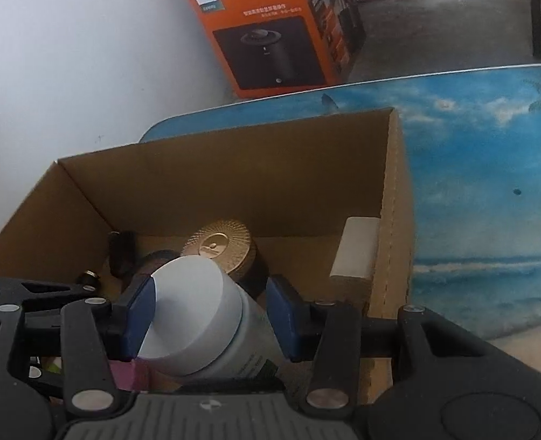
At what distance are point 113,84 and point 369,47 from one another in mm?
944

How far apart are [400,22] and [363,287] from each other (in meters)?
1.548

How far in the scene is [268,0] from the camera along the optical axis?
1.070m

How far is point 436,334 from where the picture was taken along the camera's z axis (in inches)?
3.28

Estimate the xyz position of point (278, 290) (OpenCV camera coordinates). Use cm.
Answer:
(0.3, 2.0, 11.5)

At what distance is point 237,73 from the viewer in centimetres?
136.7

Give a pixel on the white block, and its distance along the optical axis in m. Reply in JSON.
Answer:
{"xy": [357, 246], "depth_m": 0.243}

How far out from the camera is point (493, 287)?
0.771ft

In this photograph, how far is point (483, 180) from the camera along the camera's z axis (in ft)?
0.961

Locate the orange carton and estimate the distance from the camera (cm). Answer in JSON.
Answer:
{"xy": [268, 20], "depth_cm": 113.1}

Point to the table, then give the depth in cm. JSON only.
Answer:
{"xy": [511, 198], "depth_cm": 27.1}

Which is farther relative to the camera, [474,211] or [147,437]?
[474,211]

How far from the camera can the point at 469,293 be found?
239mm

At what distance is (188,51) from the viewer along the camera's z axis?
51.40 inches

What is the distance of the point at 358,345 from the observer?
79 millimetres

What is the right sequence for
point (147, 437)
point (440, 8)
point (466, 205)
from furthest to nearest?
point (440, 8) > point (466, 205) > point (147, 437)

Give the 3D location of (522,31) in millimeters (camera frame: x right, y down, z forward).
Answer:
(944, -638, 1131)

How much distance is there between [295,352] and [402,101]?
0.363 m

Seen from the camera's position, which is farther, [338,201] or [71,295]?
[338,201]

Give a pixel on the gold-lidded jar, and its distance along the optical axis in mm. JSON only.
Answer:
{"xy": [217, 246], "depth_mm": 281}

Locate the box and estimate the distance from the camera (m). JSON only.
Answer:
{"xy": [214, 165], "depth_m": 0.285}

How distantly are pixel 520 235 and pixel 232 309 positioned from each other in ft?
0.742
